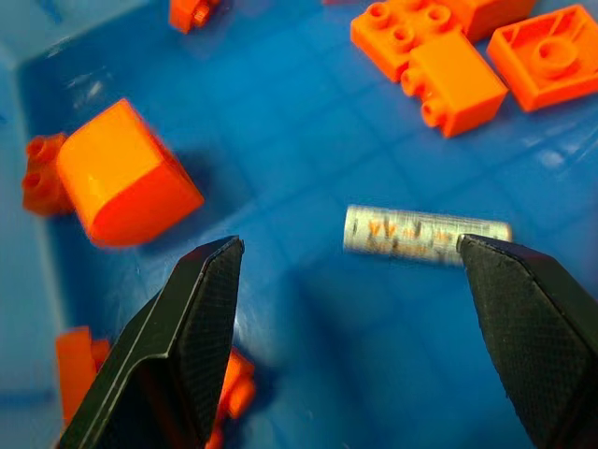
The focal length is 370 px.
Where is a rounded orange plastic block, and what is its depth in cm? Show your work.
Location: (122, 179)
Edge pixels: (83, 126), (158, 234)
Span in the image = sqrt((158 - 83)^2 + (234 - 126)^2) = 131 px
Real span: about 4.3 cm
Depth = focal length * real span / span in the image = 370 * 4.3 / 131 = 12.1 cm
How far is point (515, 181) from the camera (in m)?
0.125
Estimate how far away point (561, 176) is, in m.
0.123
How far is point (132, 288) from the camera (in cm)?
12.8
